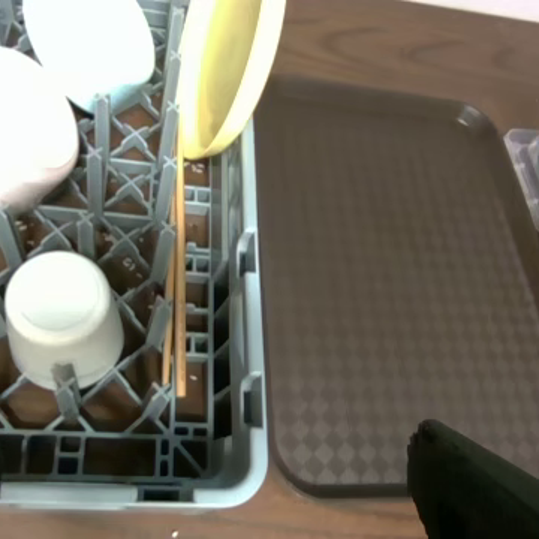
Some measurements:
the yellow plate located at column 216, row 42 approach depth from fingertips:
0.372 metres
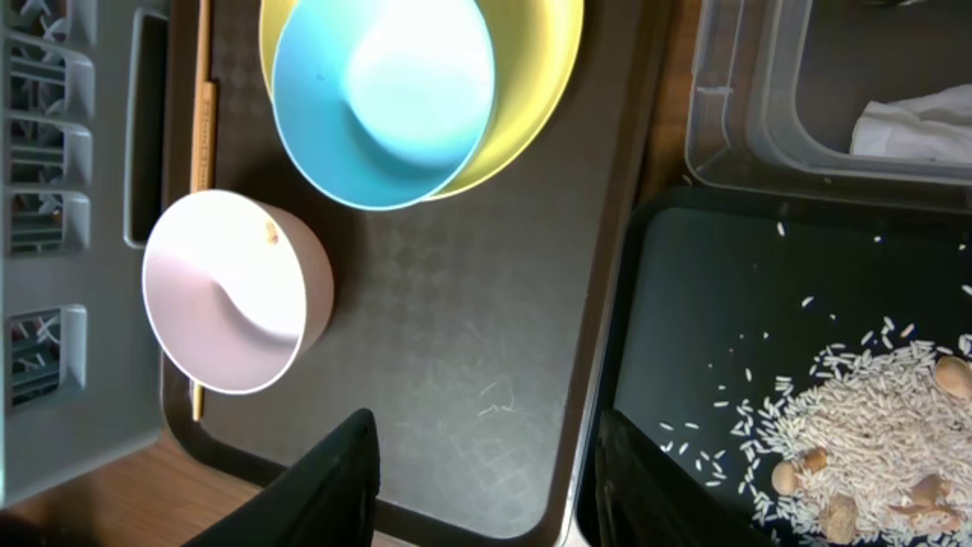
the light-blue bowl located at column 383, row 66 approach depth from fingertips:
0.230 metres
